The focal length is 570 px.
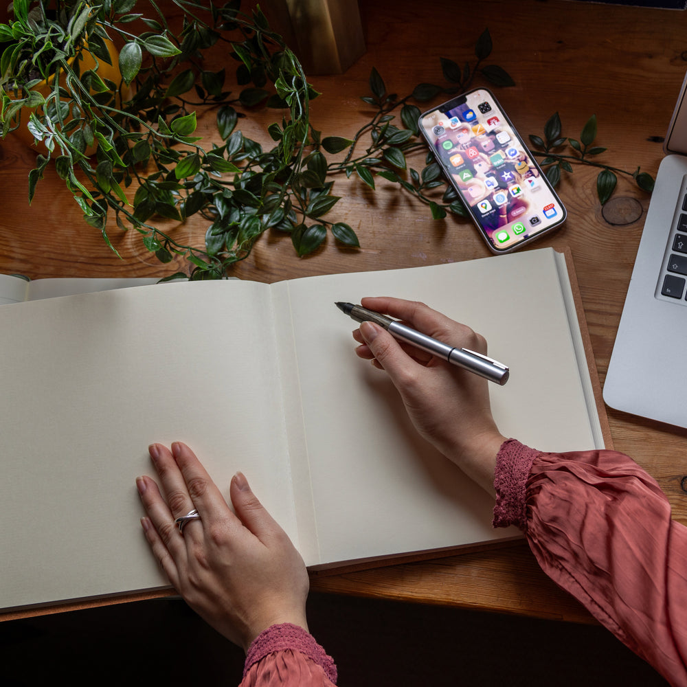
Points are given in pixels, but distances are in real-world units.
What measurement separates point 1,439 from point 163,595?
0.75 feet

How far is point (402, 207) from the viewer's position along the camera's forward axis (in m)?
0.70

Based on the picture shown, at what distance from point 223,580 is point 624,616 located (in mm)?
356

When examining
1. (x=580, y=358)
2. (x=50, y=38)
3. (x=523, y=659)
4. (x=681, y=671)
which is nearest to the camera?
(x=681, y=671)

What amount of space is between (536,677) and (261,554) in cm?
87

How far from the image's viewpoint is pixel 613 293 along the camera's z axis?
0.66m

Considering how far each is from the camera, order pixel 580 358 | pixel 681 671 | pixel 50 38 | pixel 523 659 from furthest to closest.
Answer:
1. pixel 523 659
2. pixel 580 358
3. pixel 50 38
4. pixel 681 671

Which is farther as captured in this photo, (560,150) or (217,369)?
(560,150)

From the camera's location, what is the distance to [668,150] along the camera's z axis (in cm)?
69

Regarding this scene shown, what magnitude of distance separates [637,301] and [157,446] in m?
0.54

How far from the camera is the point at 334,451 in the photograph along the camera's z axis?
0.59 meters

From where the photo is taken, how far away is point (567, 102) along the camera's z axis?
728 millimetres

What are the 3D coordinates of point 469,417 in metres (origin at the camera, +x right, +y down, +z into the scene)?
(0.13, 0.07, 0.57)

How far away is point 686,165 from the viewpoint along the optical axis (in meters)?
0.69

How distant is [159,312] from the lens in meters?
0.59

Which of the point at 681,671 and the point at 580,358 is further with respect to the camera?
the point at 580,358

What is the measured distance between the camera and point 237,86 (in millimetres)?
745

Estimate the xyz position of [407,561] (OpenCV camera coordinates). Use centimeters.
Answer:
(6, 22, 58)

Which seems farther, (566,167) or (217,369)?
(566,167)

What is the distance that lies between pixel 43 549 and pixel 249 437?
0.75 feet

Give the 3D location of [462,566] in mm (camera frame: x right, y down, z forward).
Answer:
(121, 227, 584)

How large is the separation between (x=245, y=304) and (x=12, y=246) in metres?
0.32

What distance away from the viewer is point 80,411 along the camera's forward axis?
58 centimetres
